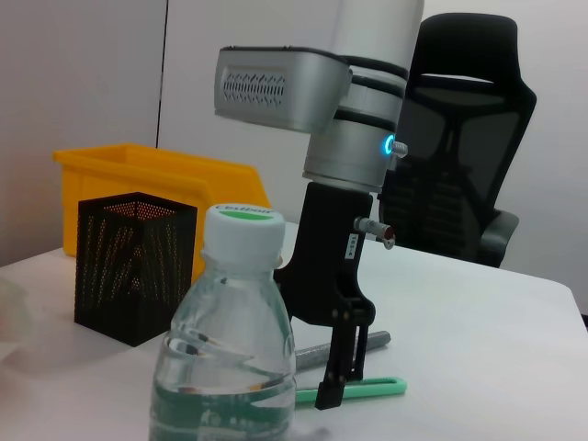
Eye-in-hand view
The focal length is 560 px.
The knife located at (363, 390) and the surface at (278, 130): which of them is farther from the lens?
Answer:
the surface at (278, 130)
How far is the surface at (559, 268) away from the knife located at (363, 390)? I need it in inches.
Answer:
85.8 inches
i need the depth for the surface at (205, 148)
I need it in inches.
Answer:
38.5 inches
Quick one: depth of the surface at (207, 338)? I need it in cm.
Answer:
20.3 centimetres
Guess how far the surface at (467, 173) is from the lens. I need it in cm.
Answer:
173.0 centimetres
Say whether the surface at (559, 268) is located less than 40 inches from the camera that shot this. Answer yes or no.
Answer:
no
